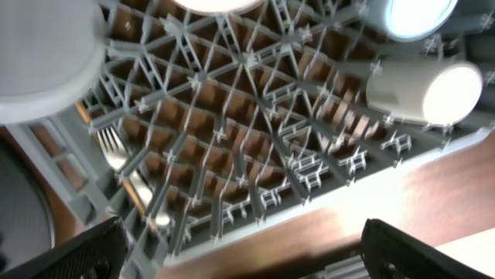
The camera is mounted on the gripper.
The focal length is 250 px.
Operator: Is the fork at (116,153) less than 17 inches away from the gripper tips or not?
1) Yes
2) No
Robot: 1) Yes
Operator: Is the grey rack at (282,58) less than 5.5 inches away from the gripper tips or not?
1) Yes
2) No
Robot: 2) No
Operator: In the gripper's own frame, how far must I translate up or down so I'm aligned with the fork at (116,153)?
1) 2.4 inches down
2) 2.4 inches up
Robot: 1) 2.4 inches down
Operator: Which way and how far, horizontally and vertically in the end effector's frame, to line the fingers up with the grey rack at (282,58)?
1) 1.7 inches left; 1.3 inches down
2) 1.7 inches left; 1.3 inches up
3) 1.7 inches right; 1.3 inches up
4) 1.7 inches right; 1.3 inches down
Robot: 3) 1.7 inches right; 1.3 inches up
